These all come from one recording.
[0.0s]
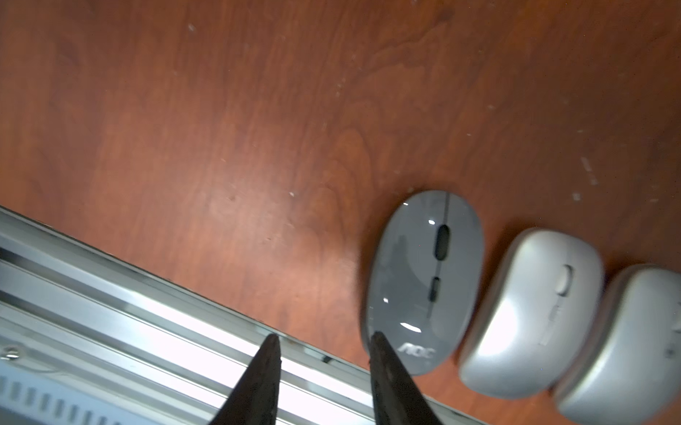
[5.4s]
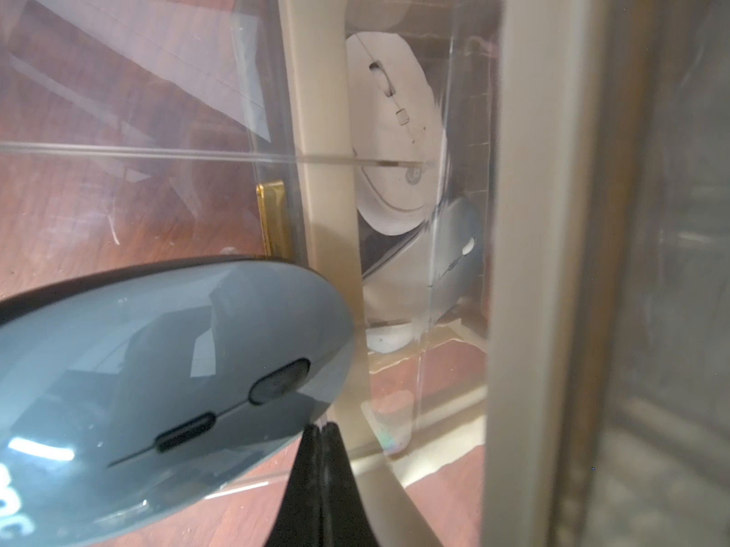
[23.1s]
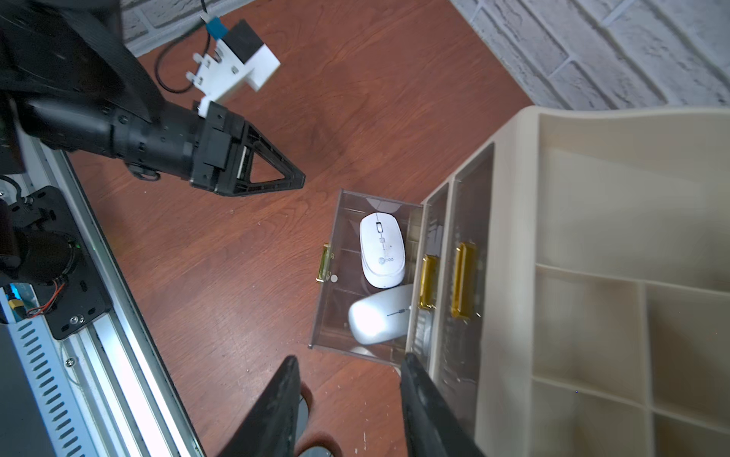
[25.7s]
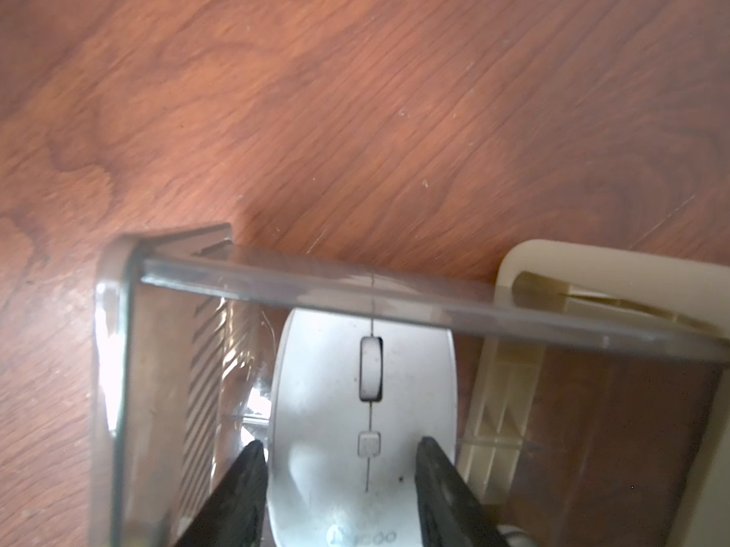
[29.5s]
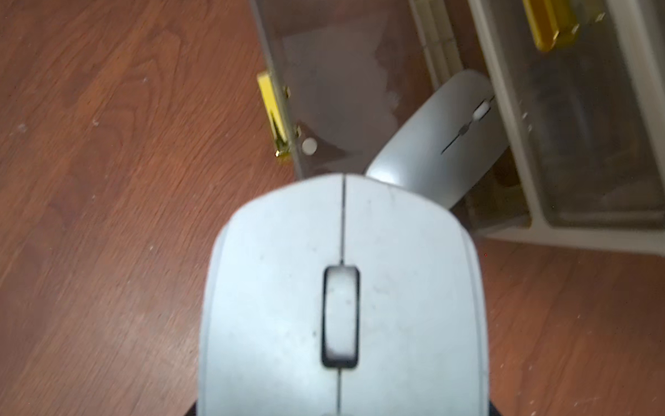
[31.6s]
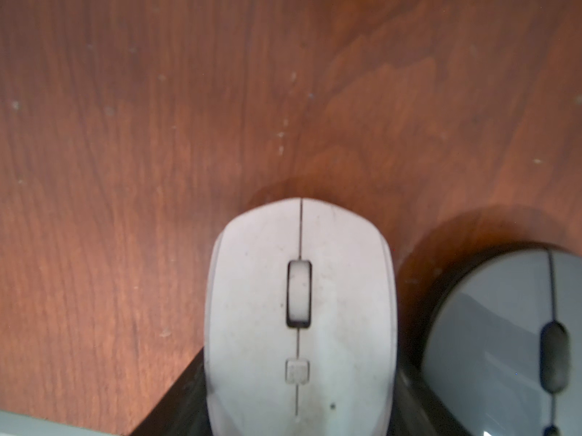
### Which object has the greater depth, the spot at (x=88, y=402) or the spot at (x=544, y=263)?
spot at (x=88, y=402)

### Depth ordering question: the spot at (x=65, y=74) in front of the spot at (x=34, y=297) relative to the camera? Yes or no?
yes

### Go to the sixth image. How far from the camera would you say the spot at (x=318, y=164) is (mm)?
79

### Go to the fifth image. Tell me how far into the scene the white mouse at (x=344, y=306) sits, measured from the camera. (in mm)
70

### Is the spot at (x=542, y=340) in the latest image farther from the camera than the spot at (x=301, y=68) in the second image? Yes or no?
no

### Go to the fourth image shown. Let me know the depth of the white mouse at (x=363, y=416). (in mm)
91

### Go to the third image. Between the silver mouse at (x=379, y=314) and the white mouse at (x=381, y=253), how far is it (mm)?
75

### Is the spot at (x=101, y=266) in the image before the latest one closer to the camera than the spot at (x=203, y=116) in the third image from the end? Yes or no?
no

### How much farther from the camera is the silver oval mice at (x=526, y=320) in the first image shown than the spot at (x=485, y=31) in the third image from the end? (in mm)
27

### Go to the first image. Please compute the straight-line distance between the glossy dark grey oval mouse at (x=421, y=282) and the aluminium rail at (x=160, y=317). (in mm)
173

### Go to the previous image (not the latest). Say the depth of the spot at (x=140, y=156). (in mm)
256

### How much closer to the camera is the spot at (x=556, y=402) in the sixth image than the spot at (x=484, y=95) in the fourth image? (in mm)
55

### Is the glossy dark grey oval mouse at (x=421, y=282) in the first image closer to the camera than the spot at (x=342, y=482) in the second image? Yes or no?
no

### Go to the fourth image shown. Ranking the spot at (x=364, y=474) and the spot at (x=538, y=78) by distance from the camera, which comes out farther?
spot at (x=538, y=78)

